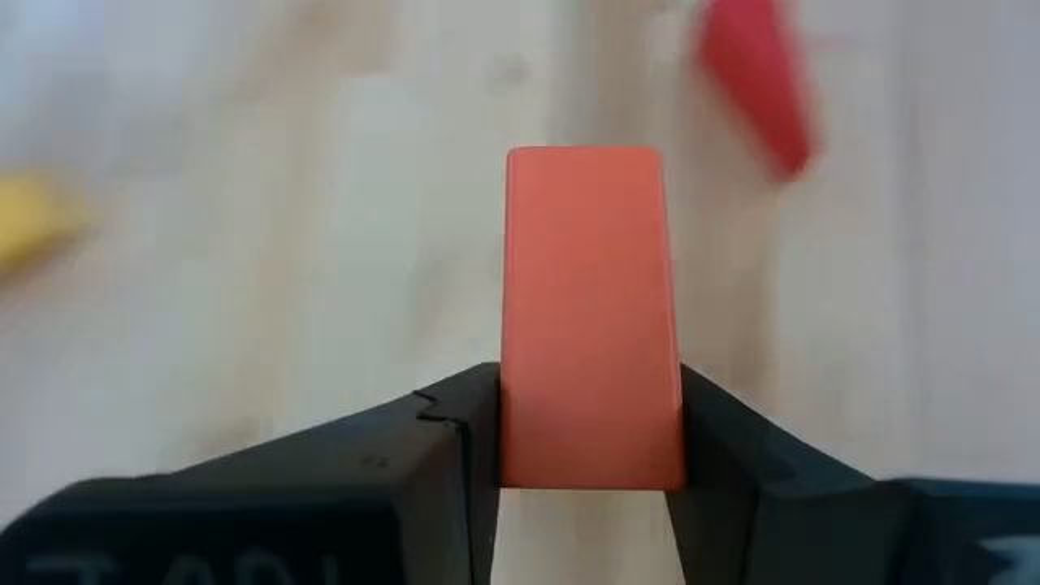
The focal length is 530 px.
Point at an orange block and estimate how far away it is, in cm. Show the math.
Location: (590, 359)
Edges: (588, 146), (594, 487)
Apparent size = sqrt((594 - 588)**2 + (487 - 146)**2) = 341 px
Physical size ~ 6.3 cm
Distance = focal length * physical size / apparent size = 530 * 6.3 / 341 = 9.8 cm
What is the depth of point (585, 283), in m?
0.095
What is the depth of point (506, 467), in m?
0.087
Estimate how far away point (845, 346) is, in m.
0.180
